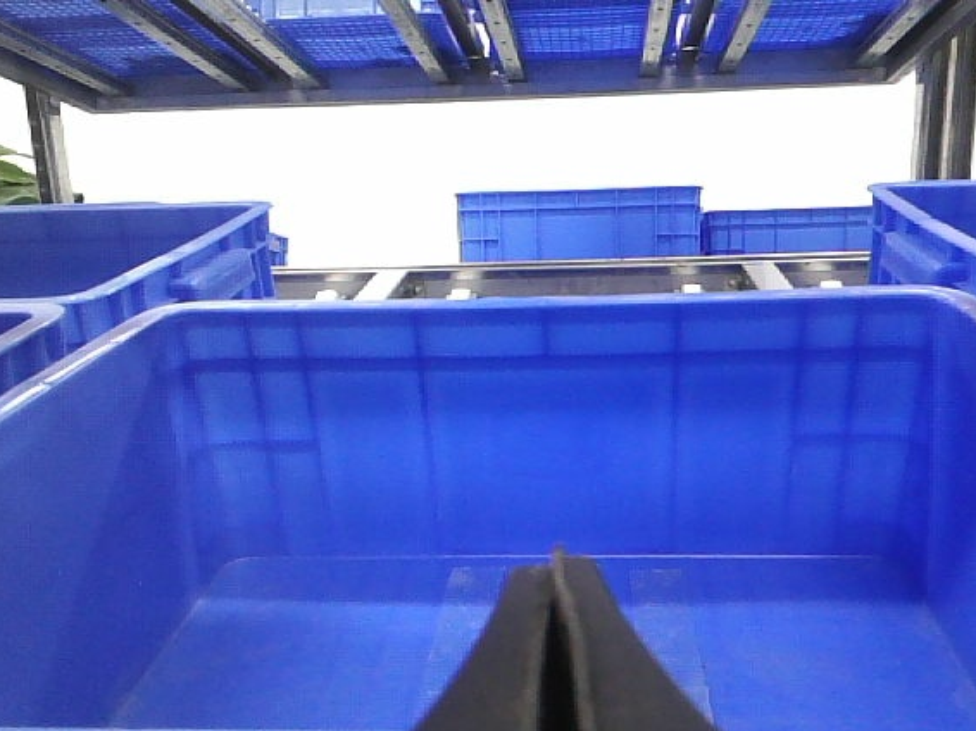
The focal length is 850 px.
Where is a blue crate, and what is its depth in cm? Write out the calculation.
Position in the image: (650, 219)
Edge pixels: (460, 227), (698, 220)
Size in pixels = sqrt((698 - 460)**2 + (227 - 220)**2) = 238 px
Actual size ~ 42.2 cm
Depth = focal length * actual size / size in pixels = 850 * 42.2 / 238 = 150.7 cm
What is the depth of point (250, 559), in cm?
51.5
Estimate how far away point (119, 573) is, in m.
0.407
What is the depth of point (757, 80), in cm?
212.2
